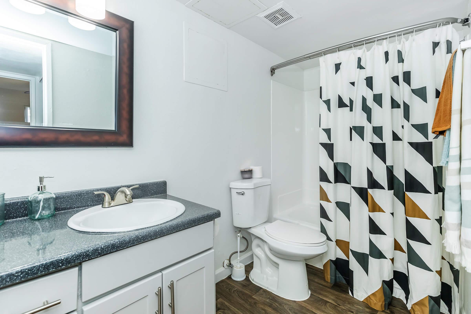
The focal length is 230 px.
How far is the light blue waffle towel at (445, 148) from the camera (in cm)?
110.1
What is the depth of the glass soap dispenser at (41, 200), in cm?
100.1
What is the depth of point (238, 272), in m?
1.98
